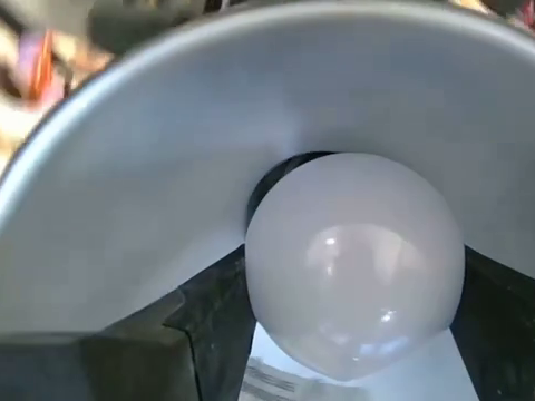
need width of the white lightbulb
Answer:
~2.0 inches.
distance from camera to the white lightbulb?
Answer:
~2.9 inches.
